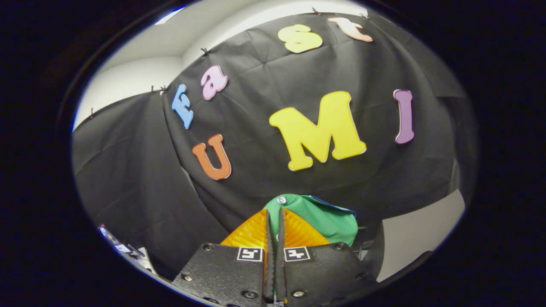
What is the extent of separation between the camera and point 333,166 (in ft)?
1.957

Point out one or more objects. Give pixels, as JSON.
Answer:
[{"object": "black cloth wall", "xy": [128, 179]}, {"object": "small round button", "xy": [281, 199]}, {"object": "green cloth", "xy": [328, 219]}]

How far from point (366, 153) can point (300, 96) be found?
1.330ft

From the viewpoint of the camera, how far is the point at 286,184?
70.9cm

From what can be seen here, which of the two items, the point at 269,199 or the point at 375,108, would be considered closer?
the point at 375,108

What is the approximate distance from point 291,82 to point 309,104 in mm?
140

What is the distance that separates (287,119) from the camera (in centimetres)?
57.1

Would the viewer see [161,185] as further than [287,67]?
Yes

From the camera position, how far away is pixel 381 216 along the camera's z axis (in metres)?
0.621

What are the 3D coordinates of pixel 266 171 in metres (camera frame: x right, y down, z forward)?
(-0.051, 0.074, 0.716)

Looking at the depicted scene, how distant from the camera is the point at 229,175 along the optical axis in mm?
812

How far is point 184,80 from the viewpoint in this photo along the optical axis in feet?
2.236

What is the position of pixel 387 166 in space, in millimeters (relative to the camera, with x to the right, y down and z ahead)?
(546, 40, 527)

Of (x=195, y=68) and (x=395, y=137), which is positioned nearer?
(x=395, y=137)

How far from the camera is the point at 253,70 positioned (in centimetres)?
52.9

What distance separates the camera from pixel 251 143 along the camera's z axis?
26.87 inches

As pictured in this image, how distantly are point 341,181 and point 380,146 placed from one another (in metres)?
0.270

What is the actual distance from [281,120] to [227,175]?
1.663 ft
